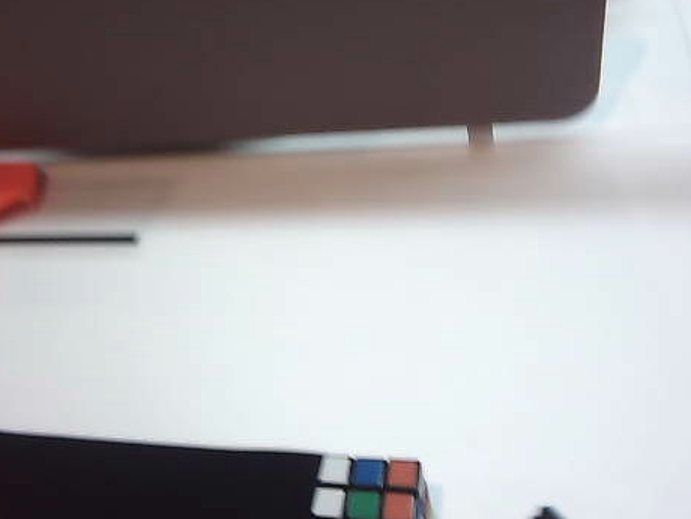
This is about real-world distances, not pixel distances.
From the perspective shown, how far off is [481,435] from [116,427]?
0.865 feet

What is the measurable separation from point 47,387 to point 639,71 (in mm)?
628

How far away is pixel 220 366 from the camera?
0.52m

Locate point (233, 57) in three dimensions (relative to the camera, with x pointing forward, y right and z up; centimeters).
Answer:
(62.8, -10.3, 18.5)

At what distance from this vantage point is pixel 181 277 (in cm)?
60.6

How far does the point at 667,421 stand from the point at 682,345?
62 millimetres

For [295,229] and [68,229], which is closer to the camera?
[295,229]

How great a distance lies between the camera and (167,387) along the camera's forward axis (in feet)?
1.70

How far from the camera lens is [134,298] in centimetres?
59.8

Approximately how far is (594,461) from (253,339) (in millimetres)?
260

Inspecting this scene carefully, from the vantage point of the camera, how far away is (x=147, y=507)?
44.6 cm

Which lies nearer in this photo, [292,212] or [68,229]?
[292,212]

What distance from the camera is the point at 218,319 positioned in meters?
0.56

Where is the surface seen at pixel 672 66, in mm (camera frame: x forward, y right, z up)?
(696, 326, 192)

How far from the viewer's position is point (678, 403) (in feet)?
1.42

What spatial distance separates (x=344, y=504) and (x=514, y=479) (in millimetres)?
115

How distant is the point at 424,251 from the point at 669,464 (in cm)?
24.2

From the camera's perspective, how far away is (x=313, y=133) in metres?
0.68

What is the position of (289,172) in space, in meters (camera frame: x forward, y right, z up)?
(0.689, -0.057, 0.088)

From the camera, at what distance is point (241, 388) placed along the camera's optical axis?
1.657 feet

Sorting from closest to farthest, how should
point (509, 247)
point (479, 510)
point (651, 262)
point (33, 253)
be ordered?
point (479, 510), point (651, 262), point (509, 247), point (33, 253)

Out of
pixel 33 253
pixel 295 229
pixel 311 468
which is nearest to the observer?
pixel 311 468

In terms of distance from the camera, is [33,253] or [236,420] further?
[33,253]
